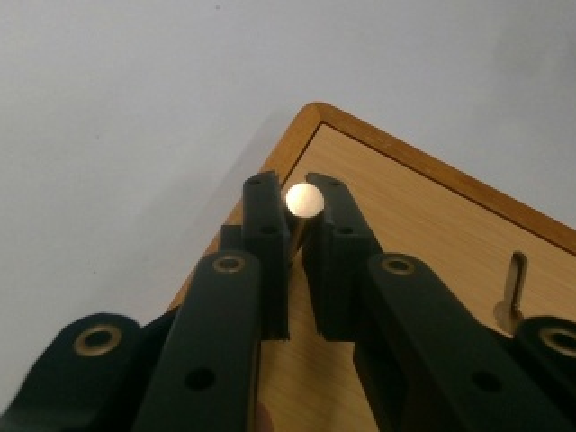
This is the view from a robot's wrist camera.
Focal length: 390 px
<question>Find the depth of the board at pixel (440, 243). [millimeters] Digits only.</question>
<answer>125</answer>
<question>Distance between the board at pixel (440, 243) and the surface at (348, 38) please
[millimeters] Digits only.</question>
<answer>117</answer>
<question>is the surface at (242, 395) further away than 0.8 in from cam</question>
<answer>yes</answer>
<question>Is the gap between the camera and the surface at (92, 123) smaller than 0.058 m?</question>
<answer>no</answer>
